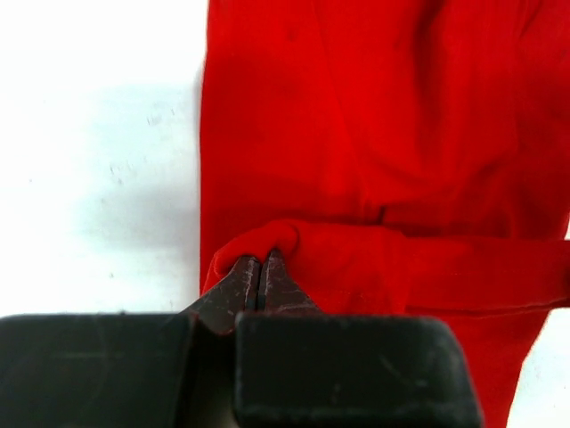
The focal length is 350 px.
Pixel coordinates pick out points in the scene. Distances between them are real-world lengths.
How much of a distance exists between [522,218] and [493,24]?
0.349 feet

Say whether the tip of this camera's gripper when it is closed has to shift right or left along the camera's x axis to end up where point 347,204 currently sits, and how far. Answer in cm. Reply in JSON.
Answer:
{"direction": "right", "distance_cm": 4.1}

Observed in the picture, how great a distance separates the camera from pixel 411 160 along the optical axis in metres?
0.176

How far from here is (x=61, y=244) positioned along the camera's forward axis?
183mm

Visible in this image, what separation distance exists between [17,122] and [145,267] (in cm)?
9.3

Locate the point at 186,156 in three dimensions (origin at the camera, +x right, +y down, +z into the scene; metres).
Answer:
(-0.047, -0.031, 0.178)

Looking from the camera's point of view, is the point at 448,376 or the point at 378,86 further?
the point at 378,86

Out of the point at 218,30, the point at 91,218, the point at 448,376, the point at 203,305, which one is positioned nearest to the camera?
the point at 448,376

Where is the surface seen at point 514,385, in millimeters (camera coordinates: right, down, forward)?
(156, 111, 229)

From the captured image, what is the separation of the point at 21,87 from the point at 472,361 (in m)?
0.284

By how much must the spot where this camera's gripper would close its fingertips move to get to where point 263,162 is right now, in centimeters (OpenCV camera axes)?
(-0.2, -4.4, 2.3)

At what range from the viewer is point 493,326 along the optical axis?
0.204 meters

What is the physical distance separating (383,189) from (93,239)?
15.4cm

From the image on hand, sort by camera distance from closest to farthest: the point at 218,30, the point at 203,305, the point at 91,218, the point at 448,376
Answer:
the point at 448,376 → the point at 203,305 → the point at 218,30 → the point at 91,218

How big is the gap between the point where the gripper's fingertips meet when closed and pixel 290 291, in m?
0.054

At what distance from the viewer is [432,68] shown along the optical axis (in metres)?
0.166

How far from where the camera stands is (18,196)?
17.4 cm

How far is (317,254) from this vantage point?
152 mm

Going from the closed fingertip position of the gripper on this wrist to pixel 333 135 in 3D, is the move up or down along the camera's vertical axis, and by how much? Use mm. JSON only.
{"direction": "up", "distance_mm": 57}

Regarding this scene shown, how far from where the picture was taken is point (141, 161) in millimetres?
176

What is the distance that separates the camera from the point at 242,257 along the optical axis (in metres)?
0.132

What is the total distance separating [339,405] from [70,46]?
188 mm

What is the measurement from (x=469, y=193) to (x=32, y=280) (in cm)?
24.3

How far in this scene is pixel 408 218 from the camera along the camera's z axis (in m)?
0.189

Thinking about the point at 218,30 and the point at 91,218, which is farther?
the point at 91,218

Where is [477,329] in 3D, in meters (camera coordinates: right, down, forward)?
(0.117, 0.065, 0.202)
